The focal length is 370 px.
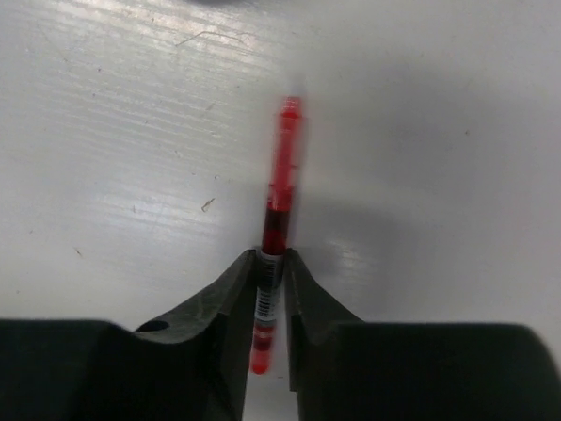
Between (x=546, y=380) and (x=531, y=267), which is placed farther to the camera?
(x=531, y=267)

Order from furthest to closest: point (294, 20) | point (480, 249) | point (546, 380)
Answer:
point (480, 249) → point (294, 20) → point (546, 380)

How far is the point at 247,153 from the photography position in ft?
0.445

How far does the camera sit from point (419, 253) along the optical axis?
0.147 metres

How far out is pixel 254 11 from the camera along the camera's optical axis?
0.121m

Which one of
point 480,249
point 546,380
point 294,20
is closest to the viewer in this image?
point 546,380

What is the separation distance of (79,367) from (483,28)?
0.144 metres

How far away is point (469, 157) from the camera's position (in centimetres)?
13.5

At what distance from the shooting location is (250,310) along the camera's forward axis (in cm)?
12.3

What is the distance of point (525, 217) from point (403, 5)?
0.092 meters

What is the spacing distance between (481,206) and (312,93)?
7.8 cm

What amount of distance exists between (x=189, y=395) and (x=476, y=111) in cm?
12.8

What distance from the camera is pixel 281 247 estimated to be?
0.145 meters

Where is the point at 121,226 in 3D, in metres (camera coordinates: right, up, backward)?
(-0.063, -0.006, -0.146)

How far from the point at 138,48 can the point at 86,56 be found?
0.019m

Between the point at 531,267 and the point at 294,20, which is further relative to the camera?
the point at 531,267

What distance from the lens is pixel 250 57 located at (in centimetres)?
12.5

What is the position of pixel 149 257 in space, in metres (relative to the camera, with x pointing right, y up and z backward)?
(-0.053, -0.019, -0.150)

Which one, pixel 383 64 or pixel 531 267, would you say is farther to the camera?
pixel 531 267

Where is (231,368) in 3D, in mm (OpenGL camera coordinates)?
(-11, -36, -84)

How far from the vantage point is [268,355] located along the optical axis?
164 mm

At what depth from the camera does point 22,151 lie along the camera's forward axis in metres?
0.137
